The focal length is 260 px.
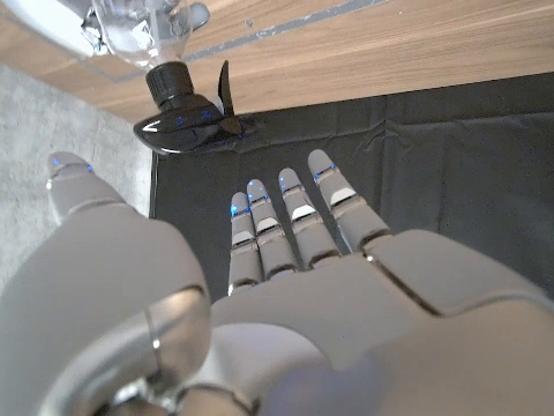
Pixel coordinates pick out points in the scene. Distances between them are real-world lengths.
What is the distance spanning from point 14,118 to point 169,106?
760 mm

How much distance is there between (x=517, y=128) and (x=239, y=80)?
549 mm

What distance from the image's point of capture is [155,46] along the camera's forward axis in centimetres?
18.5

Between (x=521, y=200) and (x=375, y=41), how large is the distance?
37.7 cm

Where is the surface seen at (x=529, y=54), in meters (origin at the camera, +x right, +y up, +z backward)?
(0.399, 0.224, -0.473)

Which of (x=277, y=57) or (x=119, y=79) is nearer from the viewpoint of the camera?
(x=277, y=57)

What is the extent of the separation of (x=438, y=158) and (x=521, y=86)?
0.556ft

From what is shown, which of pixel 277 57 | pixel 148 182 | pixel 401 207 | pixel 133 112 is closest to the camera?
pixel 277 57

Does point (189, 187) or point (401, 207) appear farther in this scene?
point (189, 187)

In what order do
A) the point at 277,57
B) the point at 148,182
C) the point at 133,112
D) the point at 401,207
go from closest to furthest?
1. the point at 277,57
2. the point at 401,207
3. the point at 133,112
4. the point at 148,182

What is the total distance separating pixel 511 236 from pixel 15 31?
1.031m

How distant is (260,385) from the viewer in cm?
4.9

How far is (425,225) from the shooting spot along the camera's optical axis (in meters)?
0.582

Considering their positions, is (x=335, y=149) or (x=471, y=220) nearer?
(x=471, y=220)

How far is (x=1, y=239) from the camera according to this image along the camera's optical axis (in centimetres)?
57.4

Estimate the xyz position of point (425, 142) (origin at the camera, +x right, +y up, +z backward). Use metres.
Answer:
(0.310, 0.126, -0.594)

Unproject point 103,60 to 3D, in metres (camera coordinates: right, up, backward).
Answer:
(-0.397, 0.308, -0.548)

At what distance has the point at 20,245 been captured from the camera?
23.88 inches

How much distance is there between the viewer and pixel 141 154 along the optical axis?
3.069 feet

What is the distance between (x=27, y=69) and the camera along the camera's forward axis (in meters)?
0.604

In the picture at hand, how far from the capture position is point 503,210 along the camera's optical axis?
53.6cm

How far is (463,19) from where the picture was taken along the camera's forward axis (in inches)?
16.05

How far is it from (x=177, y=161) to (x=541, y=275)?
952 millimetres
